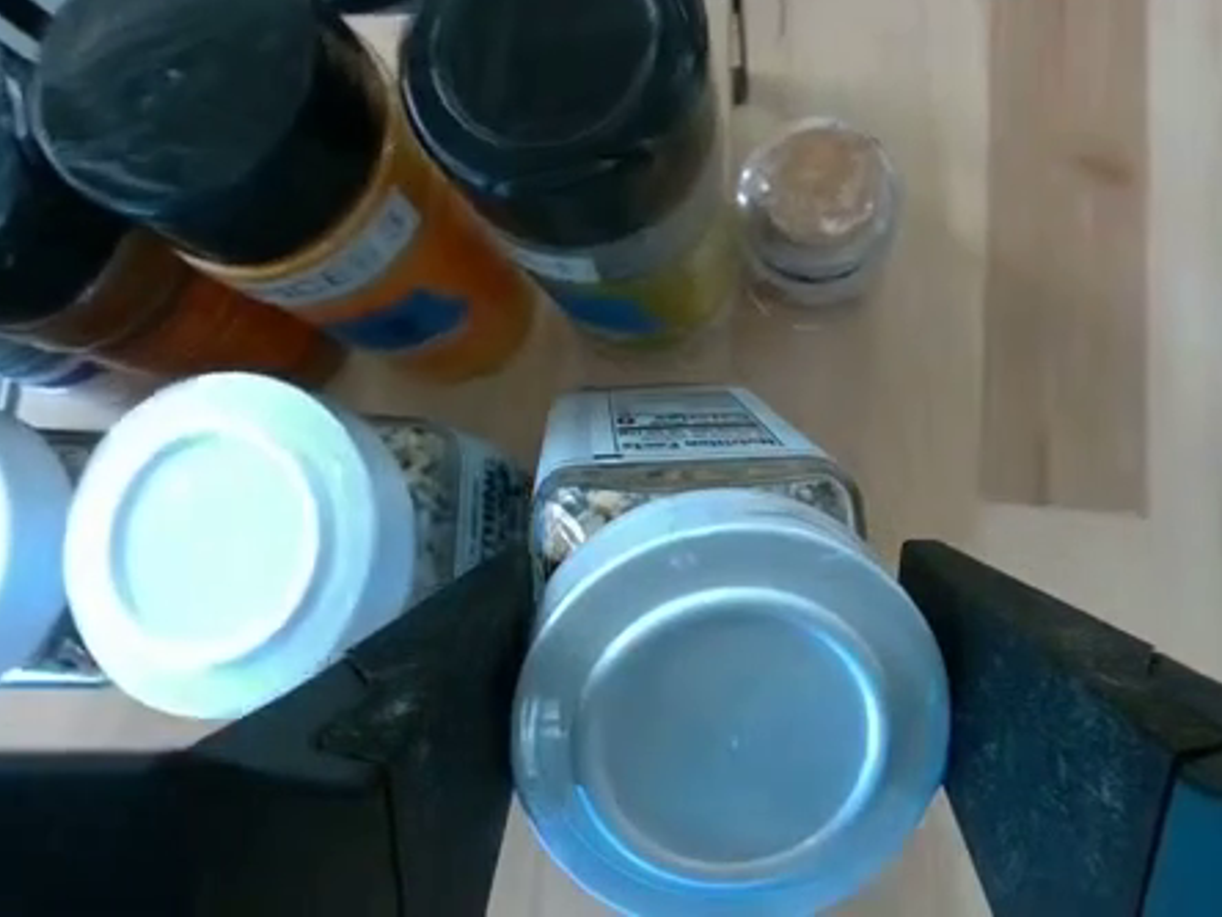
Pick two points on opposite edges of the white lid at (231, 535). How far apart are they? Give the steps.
Physical span ≈ 4.5 cm
Opposite edges: (83, 635), (378, 438)
Apparent span = sqrt((378 - 83)^2 + (635 - 438)^2) = 355 px
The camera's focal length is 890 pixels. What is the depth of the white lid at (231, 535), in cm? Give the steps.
Distance = focal length * physical span / apparent span = 890 * 4.5 / 355 = 11.3 cm
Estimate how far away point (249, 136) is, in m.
0.120
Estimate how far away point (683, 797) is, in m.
0.088
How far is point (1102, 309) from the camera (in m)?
0.249
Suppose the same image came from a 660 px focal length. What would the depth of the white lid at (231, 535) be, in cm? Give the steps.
Distance = focal length * physical span / apparent span = 660 * 4.5 / 355 = 8.4 cm
